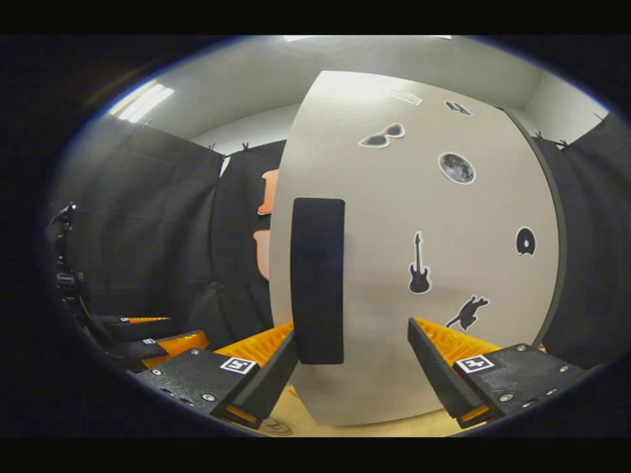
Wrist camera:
Input: Depth of the spot at <326, 317> from the viewer (cm)? Answer in JSON.
Output: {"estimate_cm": 12.3}
Input: What's the distance between the spot at <232, 164> and the spot at <353, 358> (cm)? Answer in JSON.
Output: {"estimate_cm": 122.0}
Input: The spot at <319, 396> is how far from the camera (cm)? Answer in JSON.
Output: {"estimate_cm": 13.7}
